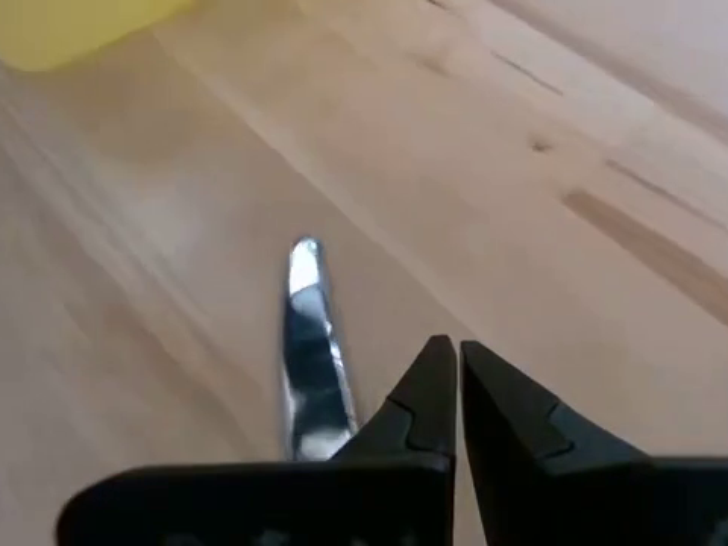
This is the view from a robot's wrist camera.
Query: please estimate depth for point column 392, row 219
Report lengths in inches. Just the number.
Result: 5.5
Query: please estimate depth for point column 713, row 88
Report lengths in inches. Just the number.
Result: 5.2
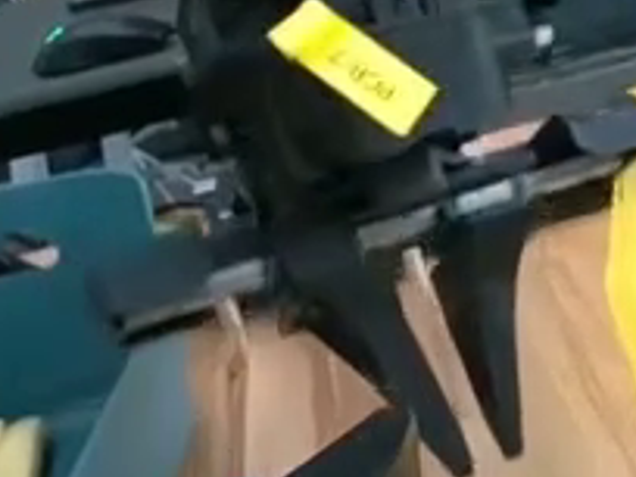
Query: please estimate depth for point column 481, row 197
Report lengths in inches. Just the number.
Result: 12.5
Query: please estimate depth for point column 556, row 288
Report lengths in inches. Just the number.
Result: 20.5
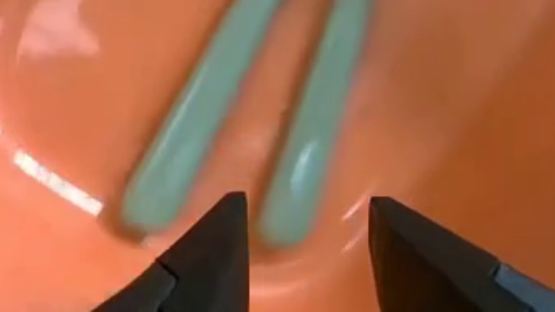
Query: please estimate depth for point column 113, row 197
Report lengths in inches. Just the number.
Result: 7.5
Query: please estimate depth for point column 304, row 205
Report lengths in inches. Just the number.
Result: 7.8
